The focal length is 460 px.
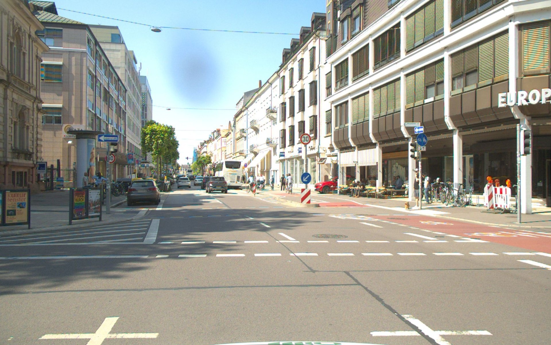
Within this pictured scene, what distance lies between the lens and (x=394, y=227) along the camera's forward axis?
45.8 feet

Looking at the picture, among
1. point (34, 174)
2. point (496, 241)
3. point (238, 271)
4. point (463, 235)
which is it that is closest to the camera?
point (238, 271)

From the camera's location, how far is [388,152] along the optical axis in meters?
36.7

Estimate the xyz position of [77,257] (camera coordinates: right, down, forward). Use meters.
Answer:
(-3.66, 1.51, 8.40)

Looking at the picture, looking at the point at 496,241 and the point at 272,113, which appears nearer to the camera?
the point at 496,241

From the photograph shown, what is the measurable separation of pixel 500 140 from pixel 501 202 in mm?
5593

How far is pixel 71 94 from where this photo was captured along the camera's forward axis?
50512mm

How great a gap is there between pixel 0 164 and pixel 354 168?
1159 inches

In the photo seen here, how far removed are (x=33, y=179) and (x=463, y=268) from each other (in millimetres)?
33033

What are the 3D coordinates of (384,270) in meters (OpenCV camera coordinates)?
(1.62, 1.49, 7.18)

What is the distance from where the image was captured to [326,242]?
10409mm

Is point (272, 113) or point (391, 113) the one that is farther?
point (272, 113)

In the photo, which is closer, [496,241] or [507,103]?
[496,241]

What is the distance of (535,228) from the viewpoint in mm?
14089

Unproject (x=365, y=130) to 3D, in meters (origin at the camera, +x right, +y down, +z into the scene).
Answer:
(6.17, -2.67, 33.50)

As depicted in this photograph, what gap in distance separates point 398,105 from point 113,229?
20493 millimetres

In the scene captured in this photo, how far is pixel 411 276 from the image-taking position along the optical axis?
685cm

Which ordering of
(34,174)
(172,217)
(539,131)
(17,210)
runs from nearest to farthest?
(17,210)
(172,217)
(539,131)
(34,174)

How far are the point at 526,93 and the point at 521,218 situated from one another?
15.8 feet

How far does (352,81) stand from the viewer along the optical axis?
36385 mm

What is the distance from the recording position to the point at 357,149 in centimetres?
3643

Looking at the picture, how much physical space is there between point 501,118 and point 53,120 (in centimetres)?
4556

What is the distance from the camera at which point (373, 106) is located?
3246 centimetres
